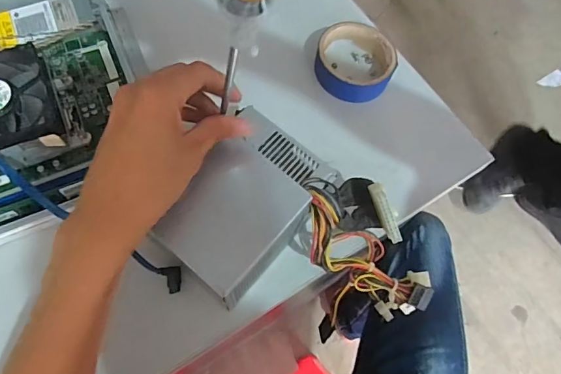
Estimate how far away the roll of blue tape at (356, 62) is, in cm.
48.7
